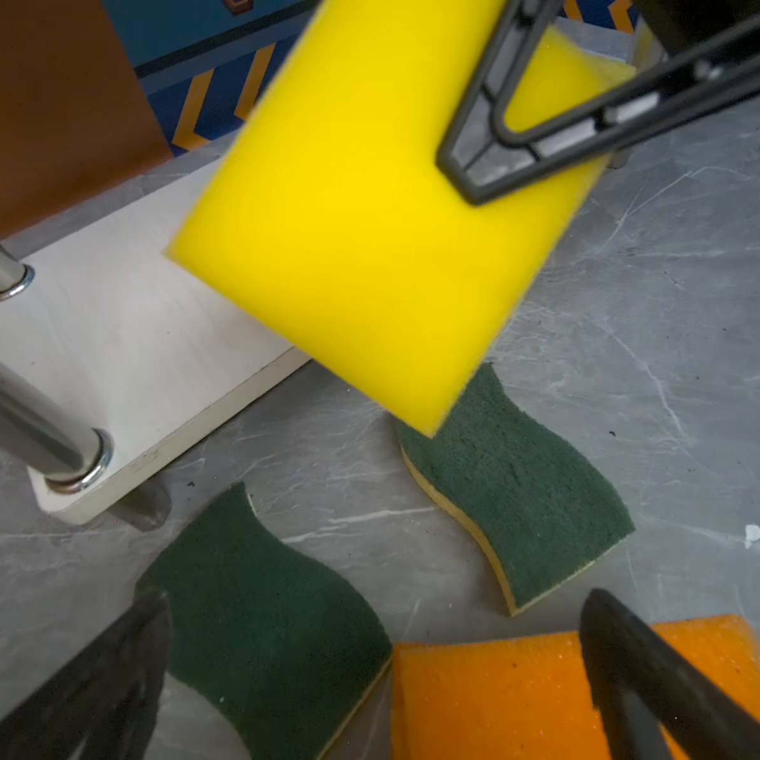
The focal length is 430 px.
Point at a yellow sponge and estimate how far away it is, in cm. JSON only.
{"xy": [334, 233], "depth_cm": 8.4}
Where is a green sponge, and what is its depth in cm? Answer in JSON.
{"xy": [279, 639], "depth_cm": 18.5}
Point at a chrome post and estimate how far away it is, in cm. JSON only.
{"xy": [47, 436], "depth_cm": 17.3}
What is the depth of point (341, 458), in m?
0.257
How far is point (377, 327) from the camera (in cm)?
8.9
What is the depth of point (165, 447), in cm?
20.3
